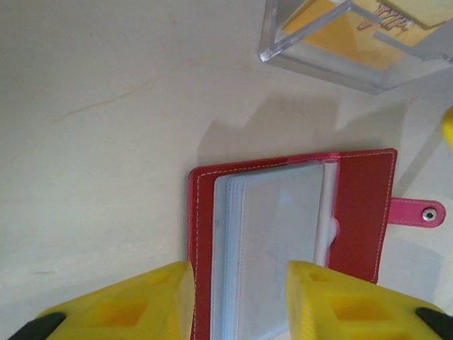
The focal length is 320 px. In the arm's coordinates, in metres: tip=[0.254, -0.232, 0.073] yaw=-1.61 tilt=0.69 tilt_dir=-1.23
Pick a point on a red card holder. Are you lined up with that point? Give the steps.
Red card holder: at (363, 209)
Where the gripper would land if lowered straight down: (158, 219)
Gap right in the image ≈ 0.141 m
Gap up in the image ≈ -0.027 m (measured in the arm's xy plane; from this camera angle, the point appears above the landing spot)
Image right, in the arm's axes = (cos(yaw), sin(yaw)) = (cos(-1.61), sin(-1.61)) = (-0.039, -0.999)
Image up, in the arm's axes = (-sin(yaw), cos(yaw)) = (0.999, -0.039)
Move = gap right · image right + gap up · image up = 0.141 · (-0.039, -0.999) + (-0.027) · (0.999, -0.039) = (-0.032, -0.140) m
New position = tip + move = (0.254, -0.232) + (-0.032, -0.140) = (0.222, -0.372) m
Distance to move = √((-0.032)² + (-0.140)²) = 0.144 m
Lined up (within 0.02 m)? 0.144 ≥ 0.02, so no
